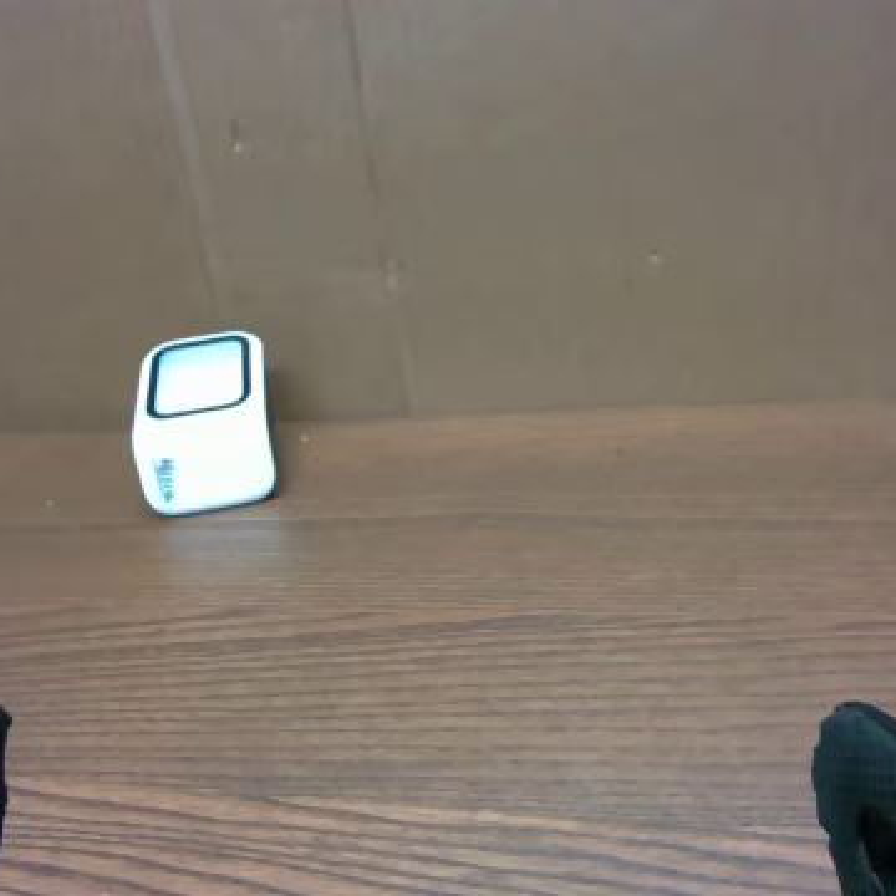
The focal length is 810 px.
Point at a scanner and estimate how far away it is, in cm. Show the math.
Location: (202, 426)
Endpoints: (133, 432), (269, 416)
Span in the image = √((269 - 133)² + (432 - 416)²) = 137 px
Actual span ≈ 9.1 cm
Distance from the camera = focal length · actual span / span in the image = 810 · 9.1 / 137 = 53.8 cm
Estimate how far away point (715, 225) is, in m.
0.55
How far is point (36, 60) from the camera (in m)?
0.60
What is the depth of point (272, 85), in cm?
57.1
